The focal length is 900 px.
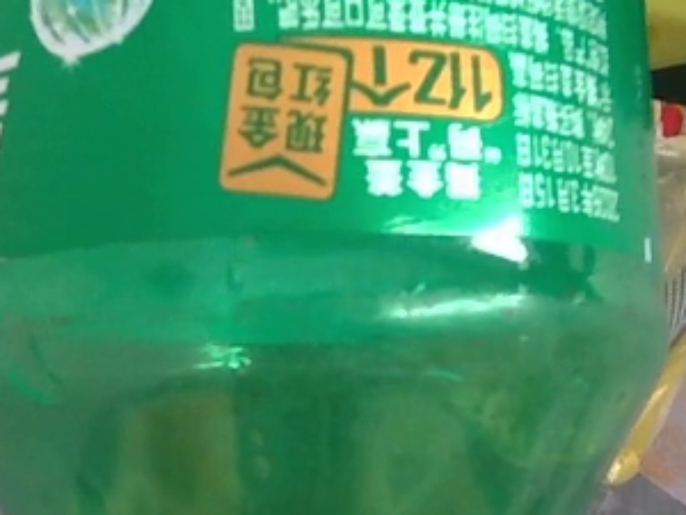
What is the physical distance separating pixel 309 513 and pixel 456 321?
0.015 metres

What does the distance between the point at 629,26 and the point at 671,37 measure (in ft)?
0.155

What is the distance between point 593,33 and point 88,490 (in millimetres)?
48

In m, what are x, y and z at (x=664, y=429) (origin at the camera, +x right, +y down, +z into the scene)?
(0.224, 0.120, 0.624)

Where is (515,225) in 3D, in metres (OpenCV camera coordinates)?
(0.011, -0.002, 0.059)

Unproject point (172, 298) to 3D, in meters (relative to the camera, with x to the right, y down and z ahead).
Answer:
(-0.010, 0.003, 0.054)

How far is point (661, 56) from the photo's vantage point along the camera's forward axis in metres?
0.121

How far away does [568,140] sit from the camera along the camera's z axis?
0.207 feet

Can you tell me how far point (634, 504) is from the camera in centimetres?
54.3

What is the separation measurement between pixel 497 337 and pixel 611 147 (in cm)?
1.9

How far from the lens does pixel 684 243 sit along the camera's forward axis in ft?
0.782

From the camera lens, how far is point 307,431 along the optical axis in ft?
0.178

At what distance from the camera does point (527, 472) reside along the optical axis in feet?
0.201

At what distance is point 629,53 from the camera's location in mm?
72

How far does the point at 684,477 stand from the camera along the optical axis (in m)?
0.622

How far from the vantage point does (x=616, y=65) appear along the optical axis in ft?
0.228

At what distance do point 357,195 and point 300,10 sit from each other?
12 millimetres
